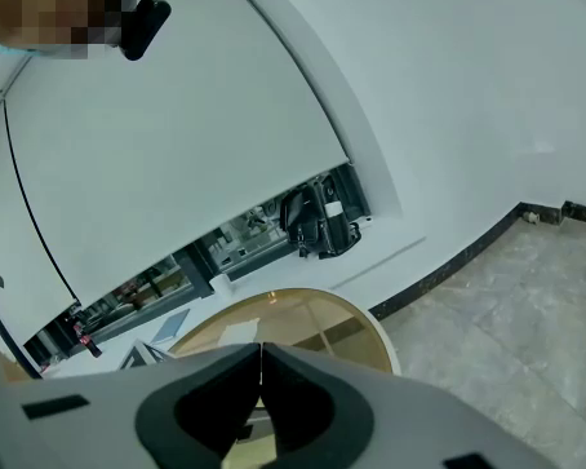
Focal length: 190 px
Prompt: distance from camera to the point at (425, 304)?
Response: 31.7 in

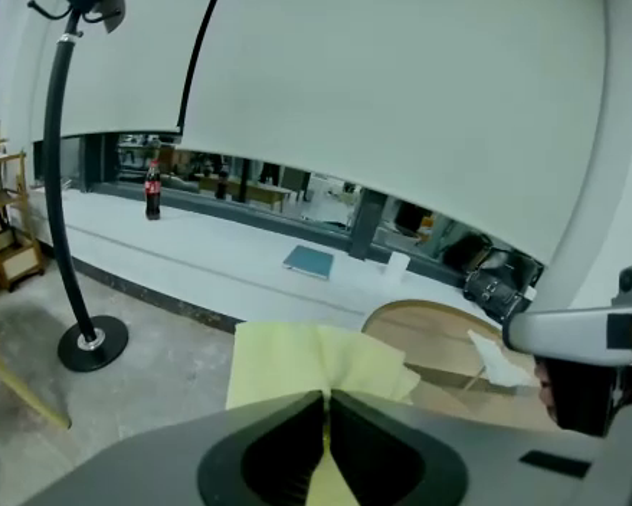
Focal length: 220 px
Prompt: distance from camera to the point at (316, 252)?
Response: 33.1 in

